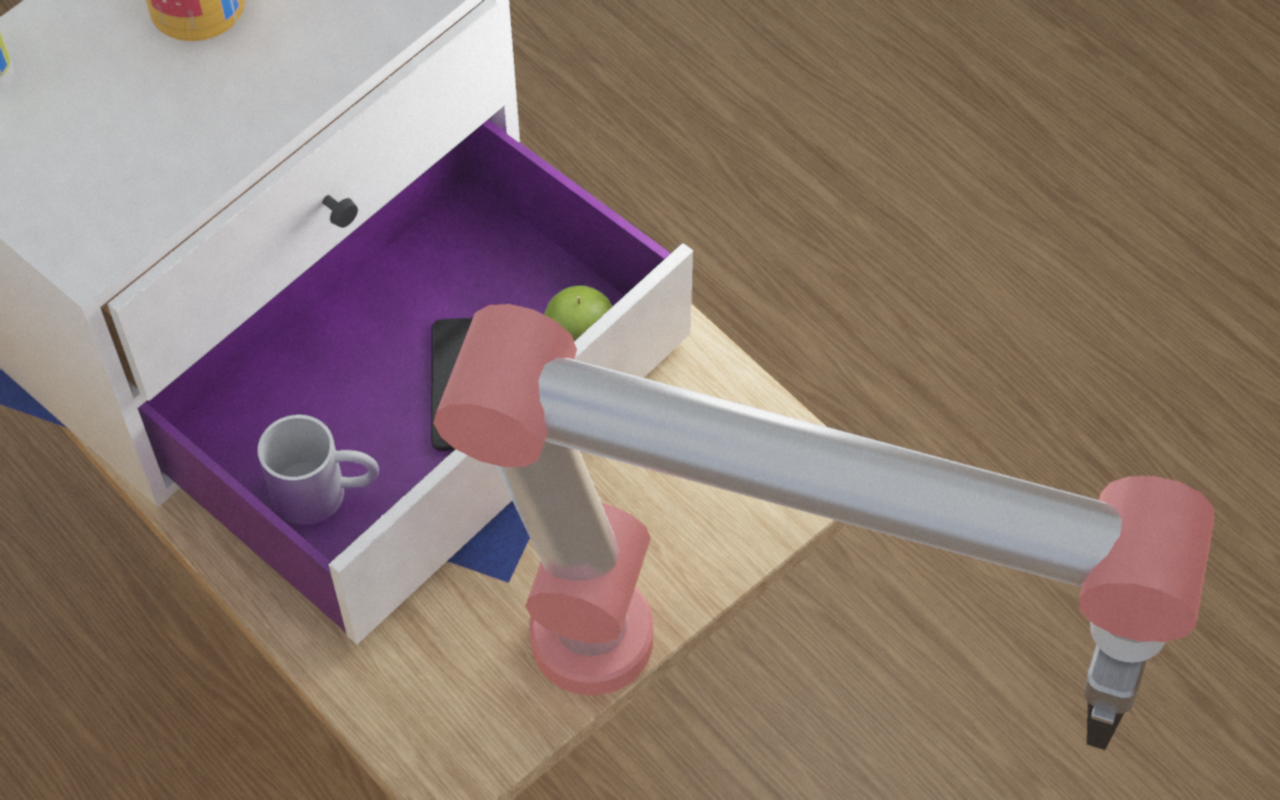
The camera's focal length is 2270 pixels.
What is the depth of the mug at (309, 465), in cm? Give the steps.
Actual size ≈ 9.7 cm
Edges: (274, 422), (340, 504)
Size in the image = sqrt((340 - 274)^2 + (504 - 422)^2) = 105 px
Depth = focal length * actual size / size in the image = 2270 * 9.7 / 105 = 209.7 cm
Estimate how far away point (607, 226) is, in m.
2.129
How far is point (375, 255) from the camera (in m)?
2.226
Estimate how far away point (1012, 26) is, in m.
3.214
